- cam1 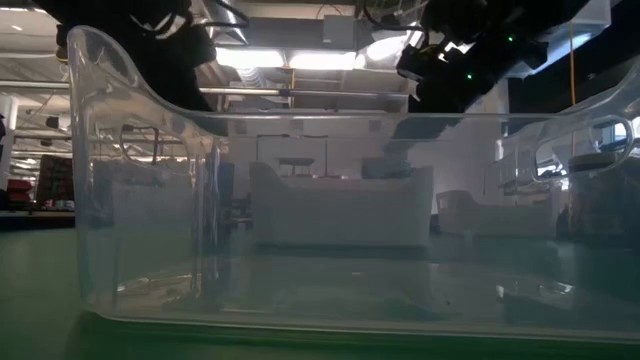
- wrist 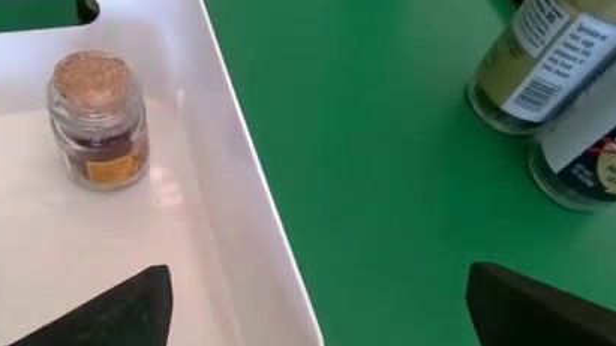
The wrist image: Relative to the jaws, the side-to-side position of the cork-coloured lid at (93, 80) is 82 millimetres to the left.
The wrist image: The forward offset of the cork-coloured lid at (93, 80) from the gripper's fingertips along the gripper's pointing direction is 107 millimetres.
